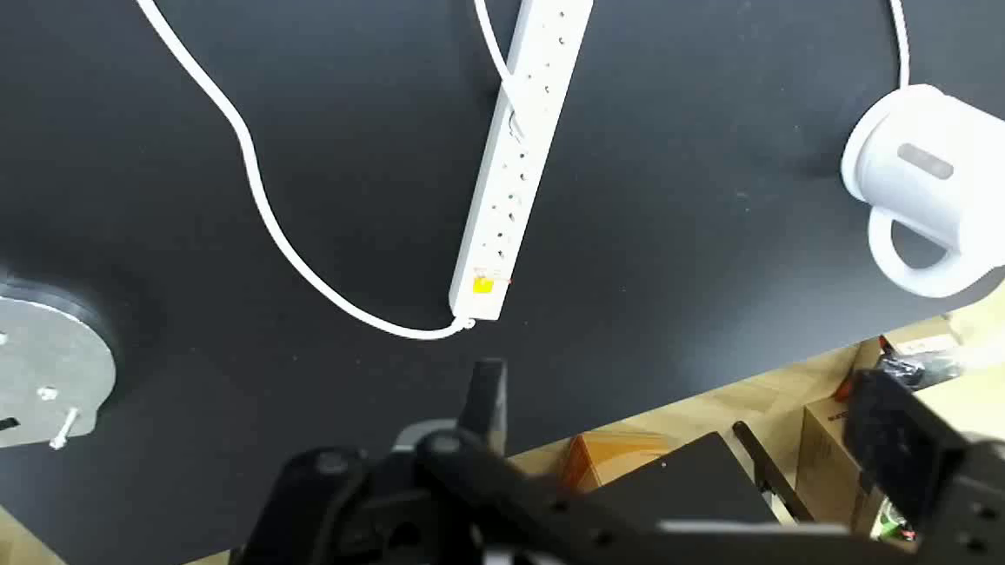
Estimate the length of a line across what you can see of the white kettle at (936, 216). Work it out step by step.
Actual size ≈ 21.8 cm
Edge pixels: (901, 288), (988, 114)
Apparent size = √((988 - 901)² + (288 - 114)²) = 195 px
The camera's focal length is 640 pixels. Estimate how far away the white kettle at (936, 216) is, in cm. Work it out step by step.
Distance from the camera = focal length · actual size / apparent size = 640 · 21.8 / 195 = 71.5 cm
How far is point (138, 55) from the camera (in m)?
0.493
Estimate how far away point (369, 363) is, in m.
0.711
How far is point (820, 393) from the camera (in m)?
2.163
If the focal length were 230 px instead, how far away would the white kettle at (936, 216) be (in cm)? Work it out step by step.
Distance from the camera = focal length · actual size / apparent size = 230 · 21.8 / 195 = 25.7 cm
